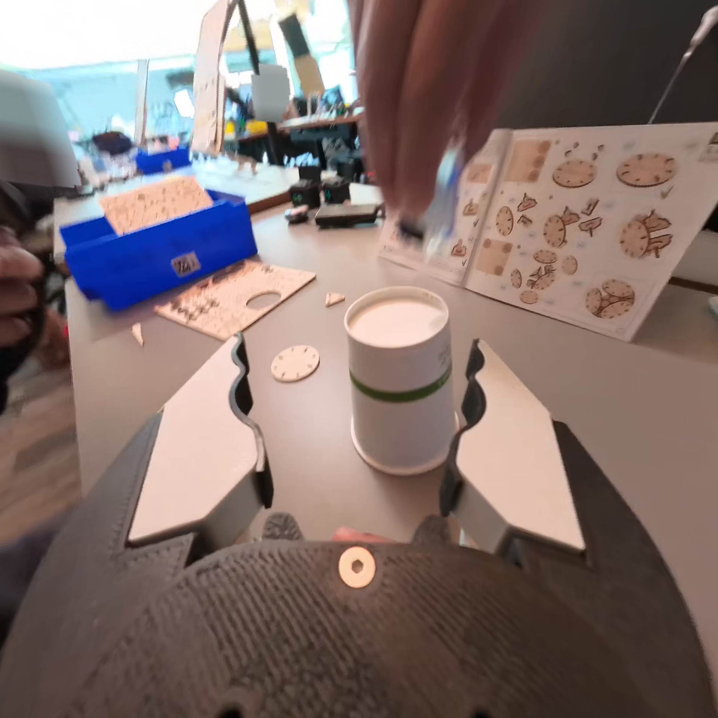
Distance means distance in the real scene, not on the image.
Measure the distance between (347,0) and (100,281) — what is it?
50.9cm

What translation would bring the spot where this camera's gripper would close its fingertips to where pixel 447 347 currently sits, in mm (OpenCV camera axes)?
(51, 8, 20)

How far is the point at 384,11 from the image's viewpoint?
9.5cm

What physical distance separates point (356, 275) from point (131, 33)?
6381mm

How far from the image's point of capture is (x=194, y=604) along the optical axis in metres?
0.045

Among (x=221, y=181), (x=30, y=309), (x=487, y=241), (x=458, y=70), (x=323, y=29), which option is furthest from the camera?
(x=323, y=29)

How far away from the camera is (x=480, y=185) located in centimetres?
35.5

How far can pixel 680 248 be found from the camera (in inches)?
9.74

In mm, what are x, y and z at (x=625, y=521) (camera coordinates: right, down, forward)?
(53, 33, 60)

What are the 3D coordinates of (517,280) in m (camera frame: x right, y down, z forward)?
(0.181, -0.090, 0.343)

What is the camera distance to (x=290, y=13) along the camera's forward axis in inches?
81.35

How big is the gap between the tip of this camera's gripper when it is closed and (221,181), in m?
1.322

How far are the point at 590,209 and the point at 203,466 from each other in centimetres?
37.2

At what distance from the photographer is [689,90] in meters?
0.238

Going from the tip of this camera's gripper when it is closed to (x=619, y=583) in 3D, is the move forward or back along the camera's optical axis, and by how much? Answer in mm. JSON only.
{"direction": "back", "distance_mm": 101}

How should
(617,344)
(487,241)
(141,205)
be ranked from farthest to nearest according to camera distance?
(141,205) > (487,241) > (617,344)

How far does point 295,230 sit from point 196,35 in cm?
618.8

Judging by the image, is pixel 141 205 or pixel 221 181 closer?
pixel 141 205

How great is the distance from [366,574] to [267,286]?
1.553 feet

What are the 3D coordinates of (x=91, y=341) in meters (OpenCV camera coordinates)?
(-0.383, -0.025, 0.431)

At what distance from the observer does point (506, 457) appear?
0.241ft

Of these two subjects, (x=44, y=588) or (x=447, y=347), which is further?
(x=447, y=347)

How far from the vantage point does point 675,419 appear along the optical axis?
0.221 meters

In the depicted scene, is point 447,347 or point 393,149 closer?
point 393,149

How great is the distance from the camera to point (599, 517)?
6.1cm

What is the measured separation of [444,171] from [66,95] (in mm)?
6523

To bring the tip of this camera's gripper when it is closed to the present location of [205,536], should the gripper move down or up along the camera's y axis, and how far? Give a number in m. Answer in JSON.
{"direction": "down", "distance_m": 0.050}
